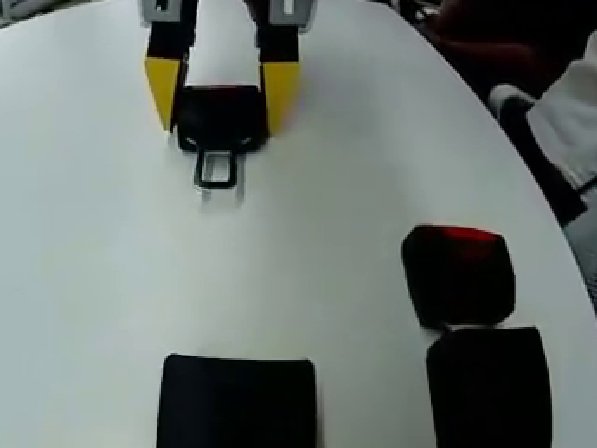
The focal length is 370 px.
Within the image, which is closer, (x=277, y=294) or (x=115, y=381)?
(x=115, y=381)

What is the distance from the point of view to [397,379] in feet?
0.46

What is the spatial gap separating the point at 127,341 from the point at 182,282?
3.6 centimetres

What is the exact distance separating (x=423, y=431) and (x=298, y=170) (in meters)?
0.15

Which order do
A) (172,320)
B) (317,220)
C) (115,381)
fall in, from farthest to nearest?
(317,220) > (172,320) > (115,381)

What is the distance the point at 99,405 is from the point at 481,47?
3.049ft

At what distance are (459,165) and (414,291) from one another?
0.13m

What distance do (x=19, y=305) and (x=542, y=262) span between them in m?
0.30

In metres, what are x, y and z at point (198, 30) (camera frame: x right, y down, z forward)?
(-0.095, -0.217, 0.352)

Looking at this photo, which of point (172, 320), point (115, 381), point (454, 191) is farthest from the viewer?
point (454, 191)

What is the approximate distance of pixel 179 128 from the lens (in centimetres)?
20.6

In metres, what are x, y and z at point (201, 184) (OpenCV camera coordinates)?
(-0.050, -0.022, 0.189)

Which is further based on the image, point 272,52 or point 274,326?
point 272,52

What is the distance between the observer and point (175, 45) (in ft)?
0.62

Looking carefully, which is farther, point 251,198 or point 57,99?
point 57,99

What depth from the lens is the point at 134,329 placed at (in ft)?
0.45

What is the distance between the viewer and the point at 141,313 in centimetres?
14.1

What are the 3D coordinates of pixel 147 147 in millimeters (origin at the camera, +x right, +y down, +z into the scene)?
(-90, -50, 211)

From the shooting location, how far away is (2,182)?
0.594 feet

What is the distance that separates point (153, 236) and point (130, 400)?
0.264 ft

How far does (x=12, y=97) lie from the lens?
25.2 centimetres

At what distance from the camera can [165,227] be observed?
17.3 centimetres

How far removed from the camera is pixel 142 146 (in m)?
0.21
